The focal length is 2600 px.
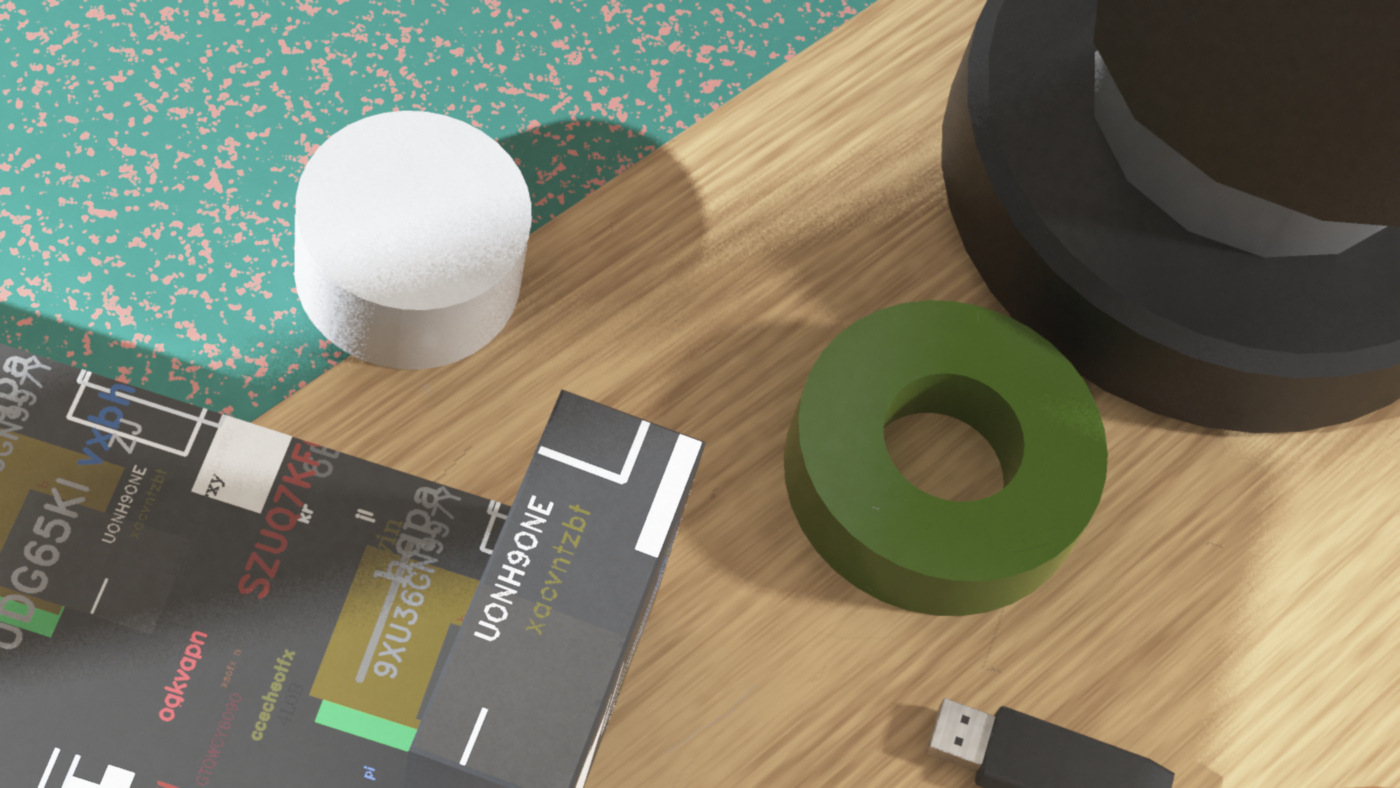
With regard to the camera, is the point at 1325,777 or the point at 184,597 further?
the point at 1325,777

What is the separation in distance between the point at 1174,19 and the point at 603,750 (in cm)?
19.1

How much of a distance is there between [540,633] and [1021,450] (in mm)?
149

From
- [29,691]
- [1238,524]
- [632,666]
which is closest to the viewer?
[29,691]

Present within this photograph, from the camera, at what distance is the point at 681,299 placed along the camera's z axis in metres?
0.605

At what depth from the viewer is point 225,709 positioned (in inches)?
20.39

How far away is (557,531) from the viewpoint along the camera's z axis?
485 mm

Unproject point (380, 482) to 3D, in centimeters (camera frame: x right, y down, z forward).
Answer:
(-6.7, 1.9, 54.6)

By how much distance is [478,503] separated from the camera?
0.547 meters

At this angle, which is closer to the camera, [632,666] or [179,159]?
[632,666]

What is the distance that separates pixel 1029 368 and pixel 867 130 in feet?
0.272

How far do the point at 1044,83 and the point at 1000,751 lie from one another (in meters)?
0.158

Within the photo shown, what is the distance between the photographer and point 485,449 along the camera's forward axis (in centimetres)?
57.9

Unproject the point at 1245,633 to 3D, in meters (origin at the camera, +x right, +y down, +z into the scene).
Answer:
(0.123, 0.054, 0.584)

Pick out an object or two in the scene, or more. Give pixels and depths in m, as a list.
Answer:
- plug (1035,752): 0.555 m

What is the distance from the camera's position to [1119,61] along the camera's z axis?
52.4 cm

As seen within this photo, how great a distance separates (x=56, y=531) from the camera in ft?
1.741

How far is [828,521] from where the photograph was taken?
565mm
